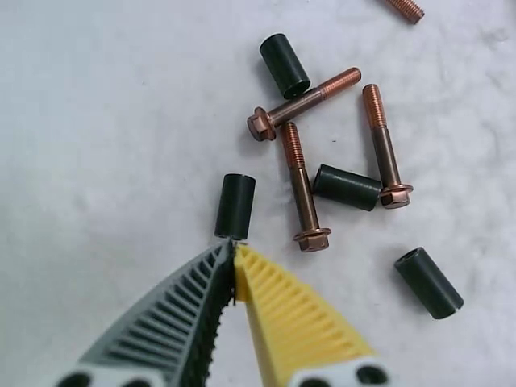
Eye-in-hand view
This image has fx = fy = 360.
What width must the gripper clear to close on the outlying sleeve? In centimetres, please. Digits only.
1.8
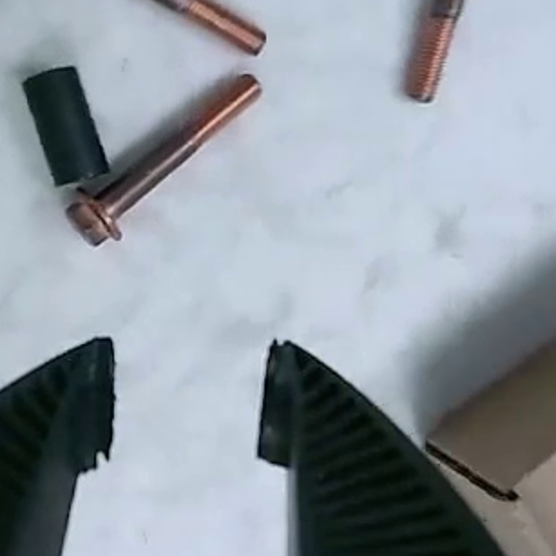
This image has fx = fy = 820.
What width must the gripper clear to close on the sleeve? In centimetres, please. Digits only.
1.6
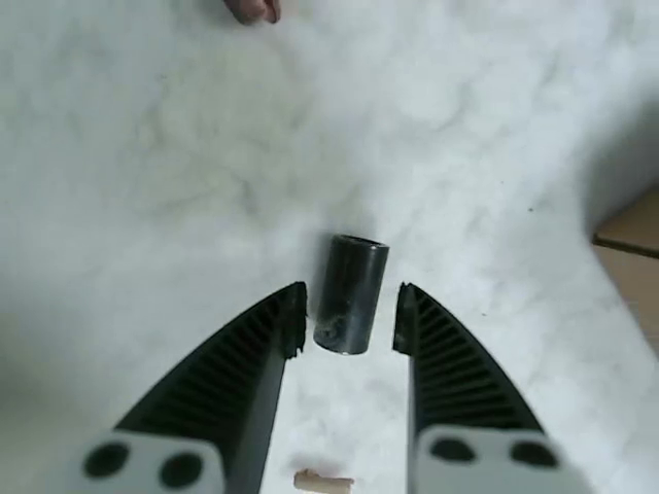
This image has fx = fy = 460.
What width must the gripper clear to close on the black sleeve? In centimetres, please. Digits only.
1.7
